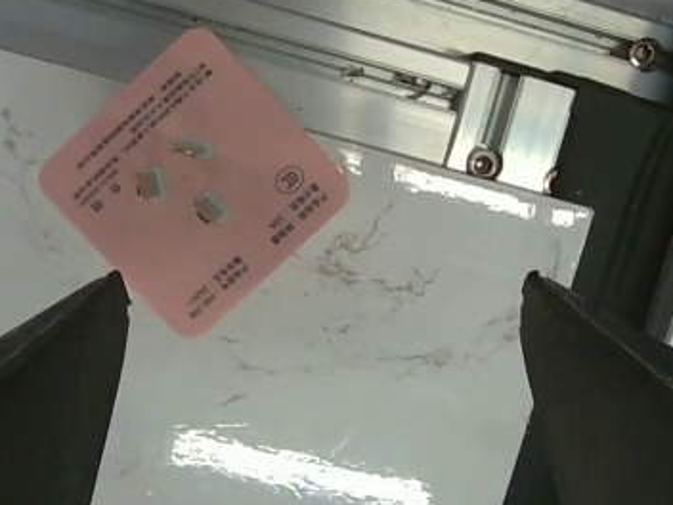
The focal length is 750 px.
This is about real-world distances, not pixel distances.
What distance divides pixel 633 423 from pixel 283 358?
175mm

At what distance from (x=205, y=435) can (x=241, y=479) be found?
2.1 centimetres

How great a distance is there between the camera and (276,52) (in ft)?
0.871

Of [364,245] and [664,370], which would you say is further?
[364,245]

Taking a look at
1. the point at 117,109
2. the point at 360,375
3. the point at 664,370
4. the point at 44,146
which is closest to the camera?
the point at 664,370

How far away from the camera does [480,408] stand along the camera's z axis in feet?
0.888

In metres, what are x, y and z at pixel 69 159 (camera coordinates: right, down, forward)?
(-0.068, -0.024, 0.188)

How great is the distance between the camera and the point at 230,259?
0.629 feet

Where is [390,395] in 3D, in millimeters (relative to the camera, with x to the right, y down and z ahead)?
(19, 50, 268)

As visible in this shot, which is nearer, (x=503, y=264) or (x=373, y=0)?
(x=503, y=264)

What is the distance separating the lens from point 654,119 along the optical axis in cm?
27.2

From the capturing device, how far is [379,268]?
0.847 feet

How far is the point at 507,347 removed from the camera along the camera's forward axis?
0.876 ft

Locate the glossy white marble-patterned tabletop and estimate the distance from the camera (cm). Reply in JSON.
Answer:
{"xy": [297, 469], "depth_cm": 27.1}

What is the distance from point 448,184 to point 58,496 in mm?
171

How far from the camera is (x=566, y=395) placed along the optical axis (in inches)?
4.93

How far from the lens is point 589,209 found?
0.259m

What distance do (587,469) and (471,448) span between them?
0.532 ft
